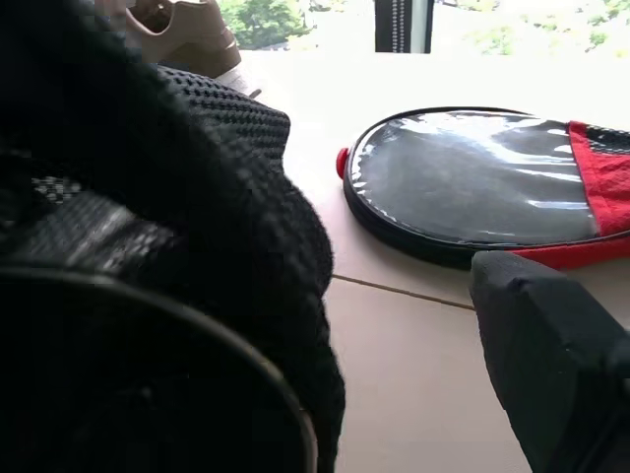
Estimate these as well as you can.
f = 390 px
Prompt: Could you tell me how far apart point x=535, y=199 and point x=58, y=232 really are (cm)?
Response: 25.9 cm.

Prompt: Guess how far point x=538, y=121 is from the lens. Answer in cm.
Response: 29.4 cm.

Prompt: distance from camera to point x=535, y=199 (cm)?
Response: 23.9 cm.

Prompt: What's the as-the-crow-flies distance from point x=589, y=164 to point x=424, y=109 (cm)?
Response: 12.9 cm.

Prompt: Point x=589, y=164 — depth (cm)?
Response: 25.2 cm.

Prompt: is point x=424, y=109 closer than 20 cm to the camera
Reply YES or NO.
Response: NO.

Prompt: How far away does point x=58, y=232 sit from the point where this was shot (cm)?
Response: 4.4 cm.

